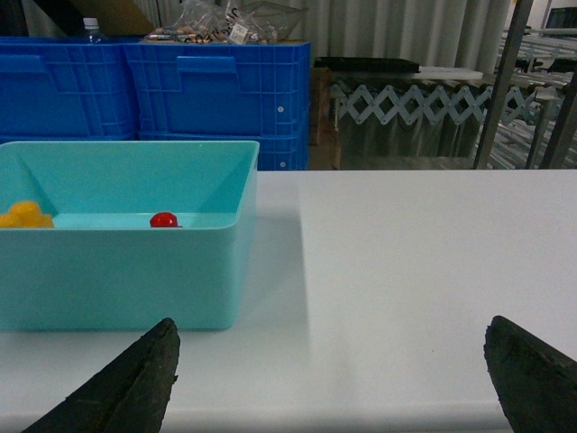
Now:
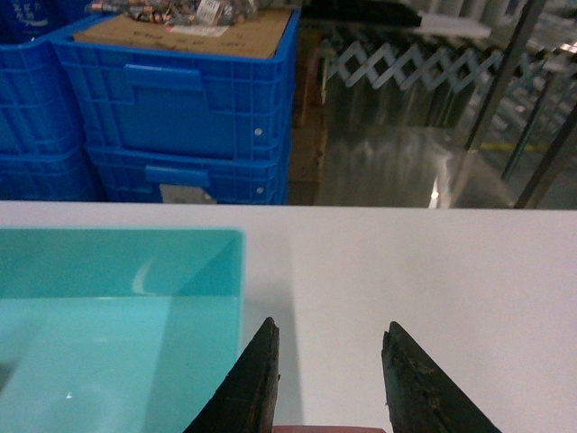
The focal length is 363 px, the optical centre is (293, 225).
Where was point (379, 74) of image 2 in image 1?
[385, 112]
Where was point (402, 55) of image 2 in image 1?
[404, 94]
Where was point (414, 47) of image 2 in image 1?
[414, 87]
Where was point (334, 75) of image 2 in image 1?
[345, 115]
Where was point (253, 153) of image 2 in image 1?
[277, 129]
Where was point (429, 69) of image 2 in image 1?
[430, 106]
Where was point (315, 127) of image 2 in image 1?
[330, 146]
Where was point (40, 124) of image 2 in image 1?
[107, 108]
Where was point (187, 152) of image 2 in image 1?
[222, 132]
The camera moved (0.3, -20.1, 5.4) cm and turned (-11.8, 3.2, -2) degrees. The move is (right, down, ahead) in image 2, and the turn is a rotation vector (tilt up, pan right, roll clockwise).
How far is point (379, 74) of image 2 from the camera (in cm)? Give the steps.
Match in image 1: (385, 112)
Lens distortion: small
Corrected for the turn = (385, 112) rotated by (11.8, -3.2, 2) degrees = (376, 29)
Disparity in y = 29 - 74 = -45 px
Pixels from centre = 29 - 225 = -196 px
Depth = (focal length * move down - pixels from centre * move ahead) / disparity = (363 * (-20.1) - (-196) * 5.4) / (-45) = (-7296.3 - (-1058.4)) / (-45) = -6237.9 / (-45) = 138.6 cm
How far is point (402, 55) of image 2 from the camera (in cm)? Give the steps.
Match in image 1: (404, 94)
Lens distortion: small
Corrected for the turn = (404, 94) rotated by (11.8, -3.2, 2) degrees = (398, 9)
Disparity in y = 9 - 55 = -46 px
Pixels from centre = 9 - 225 = -216 px
Depth = (focal length * move down - pixels from centre * move ahead) / disparity = (363 * (-20.1) - (-216) * 5.4) / (-46) = (-7296.3 - (-1166.4)) / (-46) = -6129.9 / (-46) = 133.3 cm
